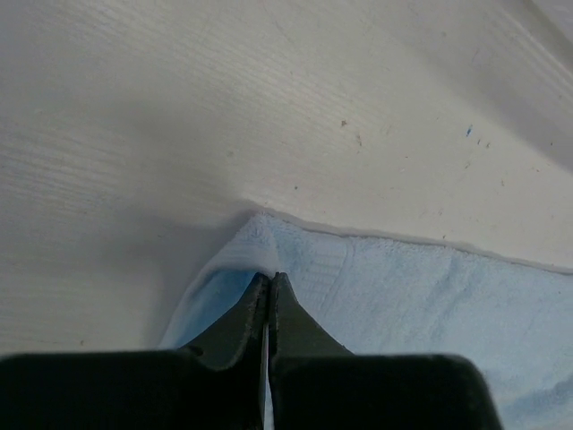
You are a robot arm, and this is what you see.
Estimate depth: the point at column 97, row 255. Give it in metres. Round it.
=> around 0.15 metres
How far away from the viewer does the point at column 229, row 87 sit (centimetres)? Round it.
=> around 14 centimetres
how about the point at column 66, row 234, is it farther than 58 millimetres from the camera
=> yes
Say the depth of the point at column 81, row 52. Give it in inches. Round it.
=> around 5 inches
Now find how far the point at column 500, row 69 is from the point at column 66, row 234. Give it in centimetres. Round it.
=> around 22 centimetres
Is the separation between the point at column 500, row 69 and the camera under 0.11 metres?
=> no
